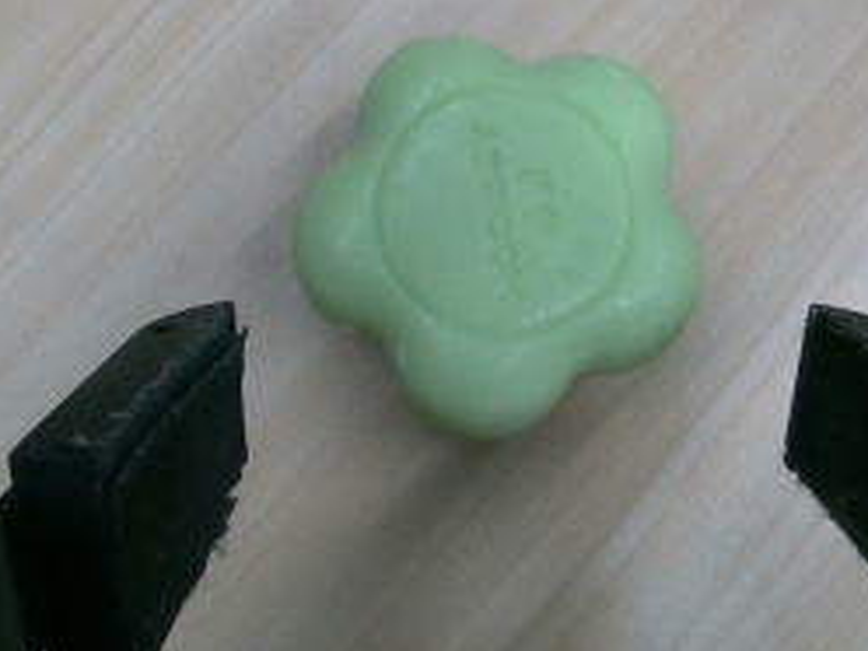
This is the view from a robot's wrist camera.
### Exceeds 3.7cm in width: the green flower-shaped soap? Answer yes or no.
Yes

